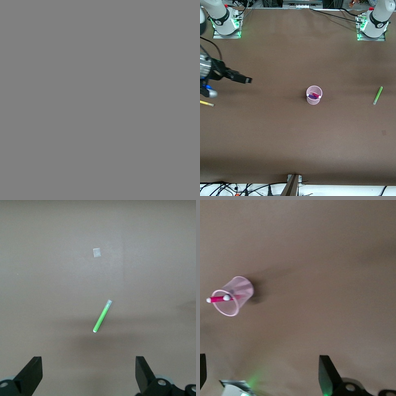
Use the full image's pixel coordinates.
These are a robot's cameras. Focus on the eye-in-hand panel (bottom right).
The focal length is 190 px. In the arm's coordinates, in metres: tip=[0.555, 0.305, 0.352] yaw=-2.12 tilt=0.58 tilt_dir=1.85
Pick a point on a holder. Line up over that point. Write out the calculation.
Holder: pixel (234, 296)
Where the gripper would land: (331, 244)
Offset right in the image ≈ -0.231 m
Offset up in the image ≈ -0.149 m
Image right, in the arm's axes = (cos(yaw), sin(yaw)) = (cos(-2.12), sin(-2.12)) = (-0.522, -0.853)
Image up, in the arm's axes = (-sin(yaw), cos(yaw)) = (0.853, -0.522)
Move = offset right × image right + offset up × image up = -0.231 × (-0.522, -0.853) + (-0.149) × (0.853, -0.522) = (-0.007, 0.275) m
Target = tip + move = (0.555, 0.305) + (-0.007, 0.275) = (0.548, 0.580) m
Length of the move = √((-0.007)² + 0.275²) = 0.275 m
Lined up before moving (within 0.02 m)? 0.275 ≥ 0.02, so no
